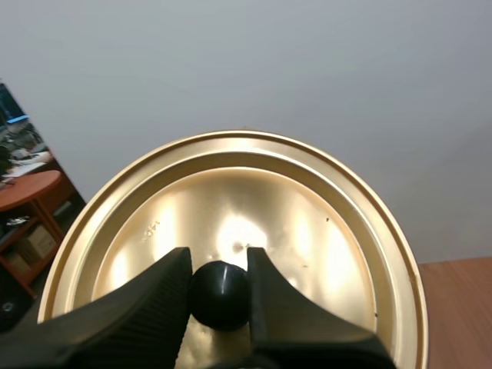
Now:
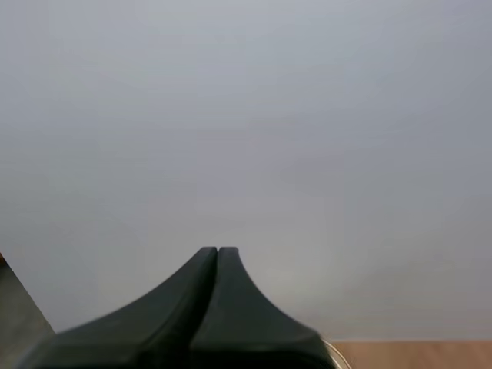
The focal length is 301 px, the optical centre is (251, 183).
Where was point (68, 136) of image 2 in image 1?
[132, 110]
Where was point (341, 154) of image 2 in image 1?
[324, 103]
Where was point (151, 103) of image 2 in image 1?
[189, 81]
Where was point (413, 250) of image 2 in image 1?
[381, 167]
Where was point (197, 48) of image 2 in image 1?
[218, 39]
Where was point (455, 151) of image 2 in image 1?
[403, 93]
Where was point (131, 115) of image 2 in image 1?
[175, 91]
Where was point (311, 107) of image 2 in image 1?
[300, 72]
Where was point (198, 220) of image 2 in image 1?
hidden
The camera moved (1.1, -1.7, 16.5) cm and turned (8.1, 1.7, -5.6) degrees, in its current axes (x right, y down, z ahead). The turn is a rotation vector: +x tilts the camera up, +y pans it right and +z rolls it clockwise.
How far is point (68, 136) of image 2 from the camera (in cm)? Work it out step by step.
Match in image 1: (132, 110)
Lens distortion: small
With the camera's turn undone = (132, 110) rotated by (-8.1, -1.7, 5.6) degrees = (130, 142)
Parallax in x = 130 - 68 = 62 px
Pixels from centre = 130 - 251 = -121 px
Depth = (focal length * move right - pixels from centre * move ahead) / parallax = (301 * 1.1 - (-121) * 16.5) / 62 = (331.1 - (-1996.5)) / 62 = 2327.6 / 62 = 37.5 cm
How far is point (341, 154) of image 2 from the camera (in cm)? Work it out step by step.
Match in image 1: (324, 103)
Lens distortion: small
With the camera's turn undone = (324, 103) rotated by (-8.1, -1.7, 5.6) degrees = (318, 154)
Parallax in x = 318 - 341 = -23 px
Pixels from centre = 318 - 251 = 67 px
Depth = (focal length * move right - pixels from centre * move ahead) / parallax = (301 * 1.1 - 67 * 16.5) / (-23) = (331.1 - 1105.5) / (-23) = -774.4 / (-23) = 33.7 cm
